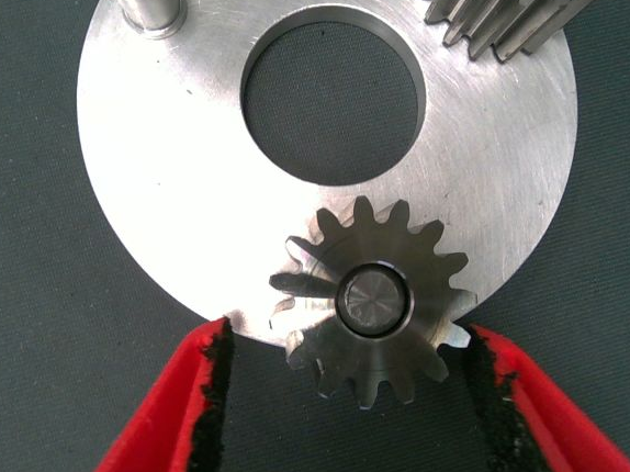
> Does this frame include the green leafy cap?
No
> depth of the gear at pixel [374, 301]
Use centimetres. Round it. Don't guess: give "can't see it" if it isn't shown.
The range from the camera to the gear at pixel [374, 301] is 9 centimeters.
